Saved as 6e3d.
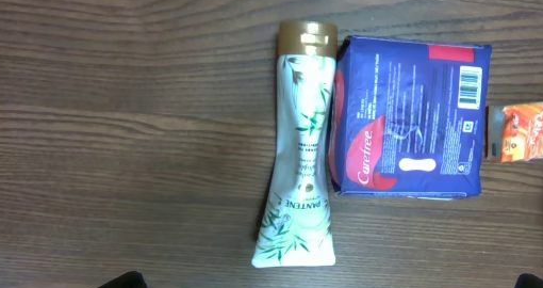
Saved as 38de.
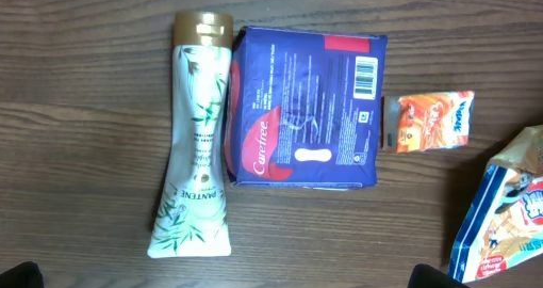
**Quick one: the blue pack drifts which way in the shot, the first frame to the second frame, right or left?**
Left

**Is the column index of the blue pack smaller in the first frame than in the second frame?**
No

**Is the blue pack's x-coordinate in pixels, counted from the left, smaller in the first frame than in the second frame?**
No

